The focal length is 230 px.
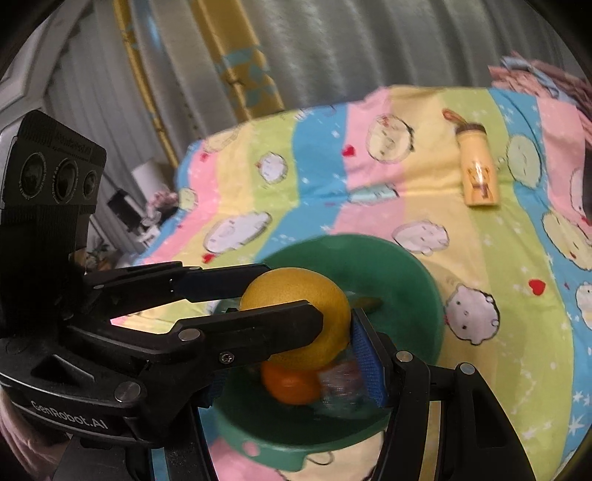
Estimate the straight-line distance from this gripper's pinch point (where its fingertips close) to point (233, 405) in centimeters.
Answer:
9.9

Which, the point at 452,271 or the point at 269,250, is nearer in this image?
the point at 452,271

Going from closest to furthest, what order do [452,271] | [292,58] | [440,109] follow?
1. [452,271]
2. [440,109]
3. [292,58]

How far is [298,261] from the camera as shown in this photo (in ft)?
0.839

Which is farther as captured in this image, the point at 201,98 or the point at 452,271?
the point at 201,98

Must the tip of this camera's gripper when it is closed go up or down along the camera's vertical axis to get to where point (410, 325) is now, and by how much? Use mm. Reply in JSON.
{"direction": "down", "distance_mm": 30}

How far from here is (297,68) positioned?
0.645m

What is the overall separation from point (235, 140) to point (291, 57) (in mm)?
447

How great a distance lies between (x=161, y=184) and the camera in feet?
3.613

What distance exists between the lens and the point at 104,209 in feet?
5.208

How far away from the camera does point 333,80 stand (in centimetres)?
66.7

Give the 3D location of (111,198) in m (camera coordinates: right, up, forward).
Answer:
(-1.166, 0.345, 1.079)

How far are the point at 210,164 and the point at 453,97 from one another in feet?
2.104

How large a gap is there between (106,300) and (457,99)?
0.566 m

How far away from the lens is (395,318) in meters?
0.204

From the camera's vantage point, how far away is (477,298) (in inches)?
7.35

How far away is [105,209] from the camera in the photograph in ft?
5.213

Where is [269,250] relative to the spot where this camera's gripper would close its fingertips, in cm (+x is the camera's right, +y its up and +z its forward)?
(-4.5, 4.1, 27.1)

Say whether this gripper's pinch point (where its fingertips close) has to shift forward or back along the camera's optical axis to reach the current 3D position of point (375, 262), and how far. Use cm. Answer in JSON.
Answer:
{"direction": "forward", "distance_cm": 8.7}

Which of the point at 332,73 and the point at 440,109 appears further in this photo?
the point at 332,73

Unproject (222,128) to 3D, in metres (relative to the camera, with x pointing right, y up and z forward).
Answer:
(-0.343, 0.600, 0.947)

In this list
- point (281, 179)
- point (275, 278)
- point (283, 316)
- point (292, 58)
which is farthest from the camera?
point (292, 58)

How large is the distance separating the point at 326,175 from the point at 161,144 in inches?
45.25

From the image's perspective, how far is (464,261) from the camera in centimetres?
22.9

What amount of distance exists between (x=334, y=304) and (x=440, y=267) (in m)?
0.213

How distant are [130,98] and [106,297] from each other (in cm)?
154.2

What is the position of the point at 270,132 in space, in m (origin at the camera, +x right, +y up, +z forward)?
(-0.057, 0.292, 0.497)
